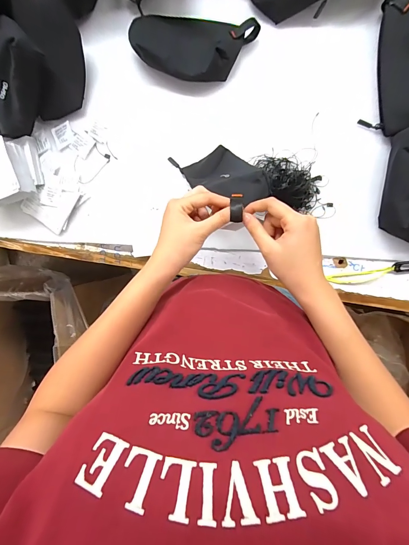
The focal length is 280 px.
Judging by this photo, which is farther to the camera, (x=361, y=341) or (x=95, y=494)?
(x=361, y=341)

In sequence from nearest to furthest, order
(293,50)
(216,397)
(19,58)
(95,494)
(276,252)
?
(95,494)
(216,397)
(276,252)
(19,58)
(293,50)

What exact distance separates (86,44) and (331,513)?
703 mm

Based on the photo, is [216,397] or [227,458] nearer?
[227,458]

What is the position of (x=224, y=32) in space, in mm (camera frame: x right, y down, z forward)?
(32, -398, 465)

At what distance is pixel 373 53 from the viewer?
470 millimetres

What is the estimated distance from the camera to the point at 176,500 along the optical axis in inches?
5.91

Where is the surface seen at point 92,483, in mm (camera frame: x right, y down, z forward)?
(-61, 114, 151)

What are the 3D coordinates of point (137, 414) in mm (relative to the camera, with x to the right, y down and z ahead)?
(-43, 91, 179)

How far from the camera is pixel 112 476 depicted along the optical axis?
0.503 ft

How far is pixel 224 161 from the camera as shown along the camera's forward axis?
0.477m

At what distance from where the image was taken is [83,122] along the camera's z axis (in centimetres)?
53.2

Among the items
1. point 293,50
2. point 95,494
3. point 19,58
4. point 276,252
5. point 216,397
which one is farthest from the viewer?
point 293,50

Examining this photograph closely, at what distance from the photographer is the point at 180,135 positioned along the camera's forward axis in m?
0.511

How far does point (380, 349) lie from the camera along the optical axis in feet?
3.408

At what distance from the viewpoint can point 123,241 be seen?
0.553 meters

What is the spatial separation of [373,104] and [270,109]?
171 mm

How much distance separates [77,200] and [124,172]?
0.107m

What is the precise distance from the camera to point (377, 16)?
1.497 ft

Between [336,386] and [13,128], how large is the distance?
64.4 cm

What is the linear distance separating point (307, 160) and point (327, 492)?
1.548ft

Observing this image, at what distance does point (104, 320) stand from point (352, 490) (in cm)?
27.5
